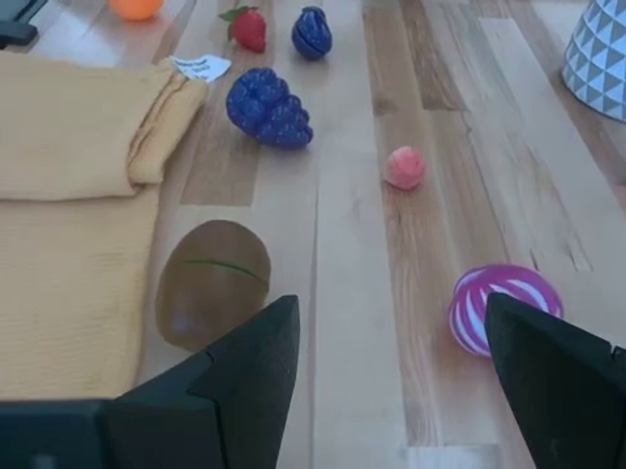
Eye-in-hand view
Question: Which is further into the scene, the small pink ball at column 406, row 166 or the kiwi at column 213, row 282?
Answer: the small pink ball

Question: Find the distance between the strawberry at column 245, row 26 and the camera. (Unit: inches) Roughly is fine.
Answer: 15 inches

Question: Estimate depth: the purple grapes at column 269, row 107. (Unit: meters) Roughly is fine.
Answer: 0.29 meters

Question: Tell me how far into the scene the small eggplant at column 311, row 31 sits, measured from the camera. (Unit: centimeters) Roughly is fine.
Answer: 38 centimeters

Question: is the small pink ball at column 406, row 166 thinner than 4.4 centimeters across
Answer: yep

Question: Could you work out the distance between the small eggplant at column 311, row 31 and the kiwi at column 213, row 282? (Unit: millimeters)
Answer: 277 millimeters

